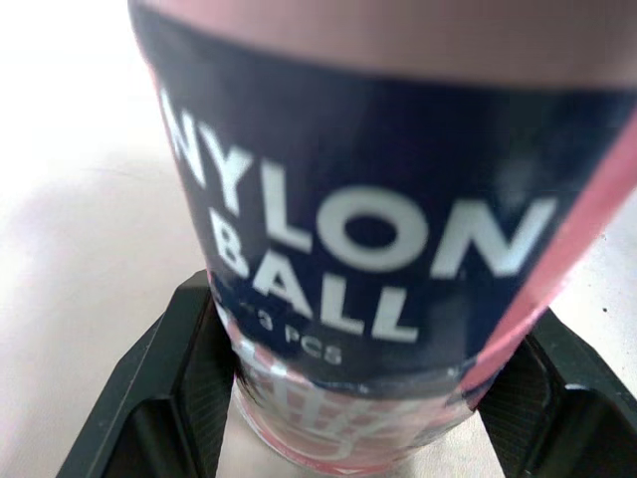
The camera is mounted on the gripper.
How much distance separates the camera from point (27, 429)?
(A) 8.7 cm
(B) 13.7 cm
(A)
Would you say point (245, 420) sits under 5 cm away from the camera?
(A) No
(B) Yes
(A)
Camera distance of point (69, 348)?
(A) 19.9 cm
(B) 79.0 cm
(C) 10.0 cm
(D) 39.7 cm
(C)
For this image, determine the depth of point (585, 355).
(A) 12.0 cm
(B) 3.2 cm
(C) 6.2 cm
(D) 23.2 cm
(C)
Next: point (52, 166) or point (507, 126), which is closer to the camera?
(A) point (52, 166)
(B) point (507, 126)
(B)
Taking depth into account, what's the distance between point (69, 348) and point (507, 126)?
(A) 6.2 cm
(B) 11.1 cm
(B)
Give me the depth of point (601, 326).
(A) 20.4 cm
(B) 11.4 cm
(B)
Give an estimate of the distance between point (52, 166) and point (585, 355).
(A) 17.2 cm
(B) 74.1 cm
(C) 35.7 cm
(A)
